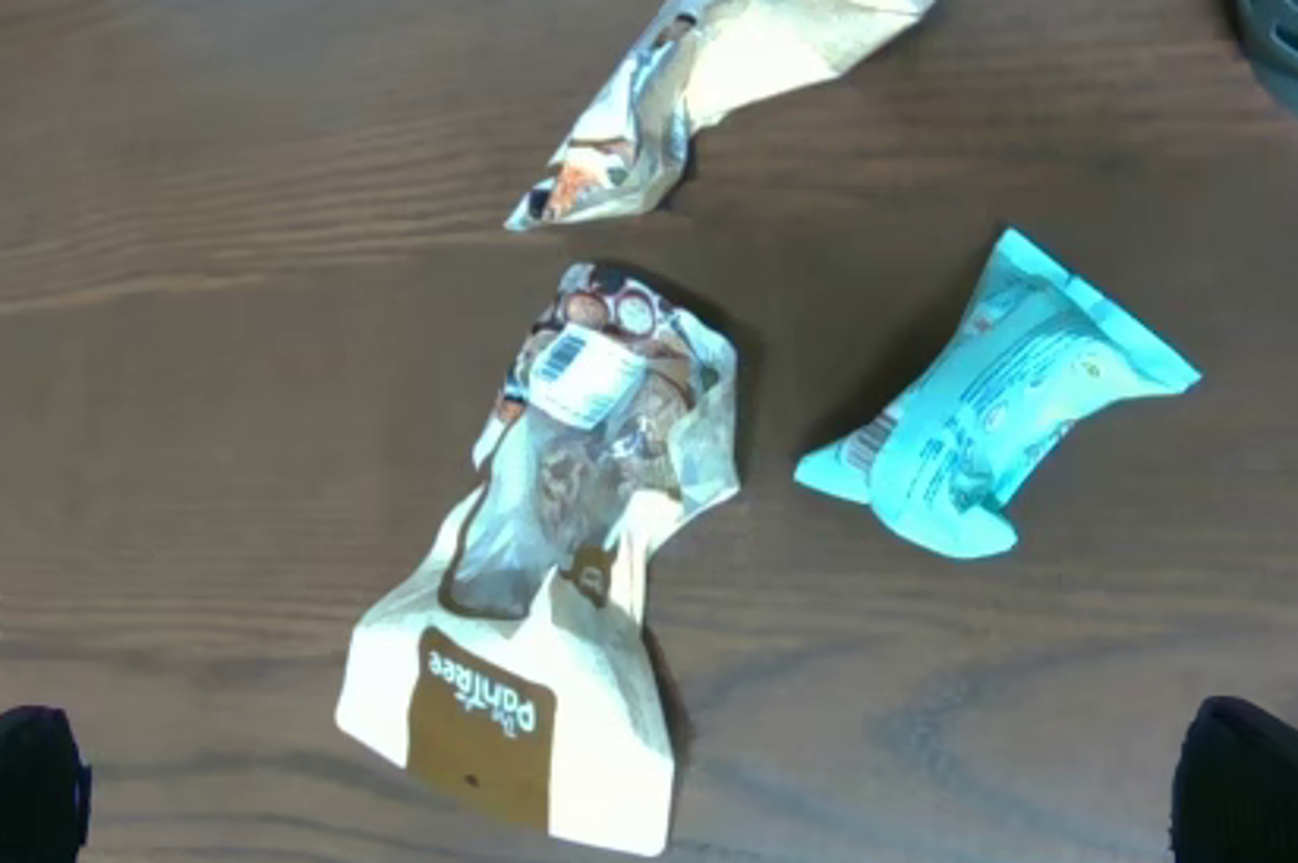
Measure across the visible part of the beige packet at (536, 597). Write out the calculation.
Physical size ~ 22.1 cm
Edges: (494, 813), (602, 269)
Size in the image = sqrt((602 - 494)**2 + (813 - 269)**2) = 555 px
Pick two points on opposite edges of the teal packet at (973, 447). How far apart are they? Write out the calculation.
Physical size ~ 11.5 cm
Edges: (896, 534), (1106, 300)
Size in the image = sqrt((1106 - 896)**2 + (534 - 300)**2) = 314 px
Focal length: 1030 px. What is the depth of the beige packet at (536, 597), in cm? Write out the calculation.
Distance = focal length * physical size / size in the image = 1030 * 22.1 / 555 = 41.0 cm
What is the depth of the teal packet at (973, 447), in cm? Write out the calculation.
Distance = focal length * physical size / size in the image = 1030 * 11.5 / 314 = 37.7 cm
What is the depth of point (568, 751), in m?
0.367
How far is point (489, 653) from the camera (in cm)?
37.7
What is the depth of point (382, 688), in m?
0.416
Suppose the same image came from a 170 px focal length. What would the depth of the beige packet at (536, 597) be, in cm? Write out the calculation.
Distance = focal length * physical size / size in the image = 170 * 22.1 / 555 = 6.8 cm
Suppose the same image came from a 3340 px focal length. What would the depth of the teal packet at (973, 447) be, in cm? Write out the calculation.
Distance = focal length * physical size / size in the image = 3340 * 11.5 / 314 = 122.3 cm
